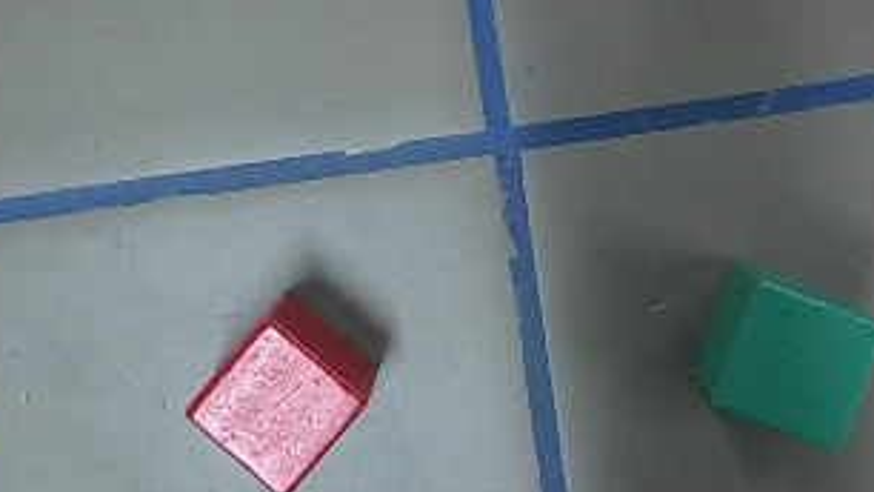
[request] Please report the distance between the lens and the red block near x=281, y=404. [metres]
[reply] I'd say 0.484 metres.
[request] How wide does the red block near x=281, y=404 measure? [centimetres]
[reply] 4.9 centimetres, roughly.
